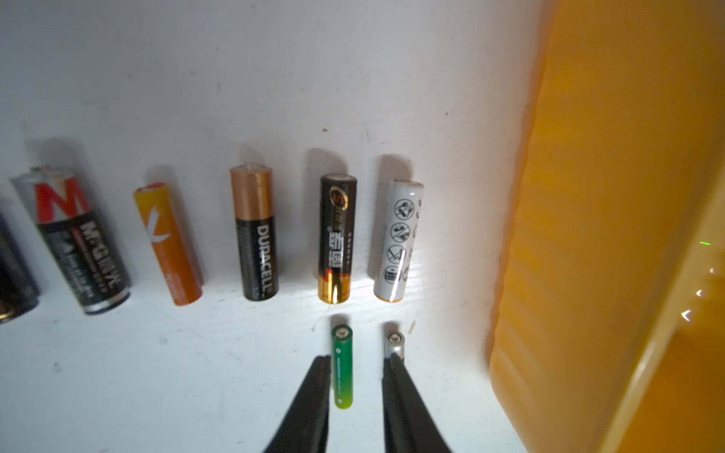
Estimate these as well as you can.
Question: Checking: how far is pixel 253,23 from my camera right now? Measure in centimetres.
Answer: 8.1cm

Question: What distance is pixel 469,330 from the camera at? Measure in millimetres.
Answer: 141mm

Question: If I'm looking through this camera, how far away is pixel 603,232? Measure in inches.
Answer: 3.0in

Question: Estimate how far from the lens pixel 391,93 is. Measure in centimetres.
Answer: 9.4cm

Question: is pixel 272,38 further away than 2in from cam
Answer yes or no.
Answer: Yes

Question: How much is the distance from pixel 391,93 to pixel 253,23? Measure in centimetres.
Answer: 5.0cm

